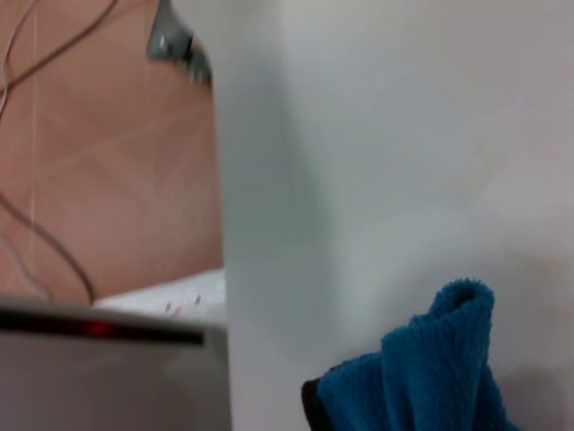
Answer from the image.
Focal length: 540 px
what is distance of the spot at pixel (35,219) to the camera
A. 47.4 centimeters
B. 76.7 centimeters
A
What distance separates the spot at pixel (507,181) from the camera?
A. 22.3 centimeters
B. 11.6 centimeters
C. 6.0 centimeters
A
I want to know how far the spot at pixel (82,209) is from the camera.
A. 65.9 centimeters
B. 45.2 centimeters
B
Report the depth value at the spot at pixel (79,202).
A. 45.6 centimeters
B. 29.8 centimeters
A
Taking 90 centimeters as the threshold, is the spot at pixel (135,207) beyond it from the camera?
A. Yes
B. No
B
Tell me how far into the scene the spot at pixel (128,188) sits, measured from the camera.
A. 10.6 centimeters
B. 43.4 centimeters
C. 21.5 centimeters
B
What's the depth of the spot at pixel (440,168) in this frame?
A. 15.1 centimeters
B. 23.6 centimeters
B
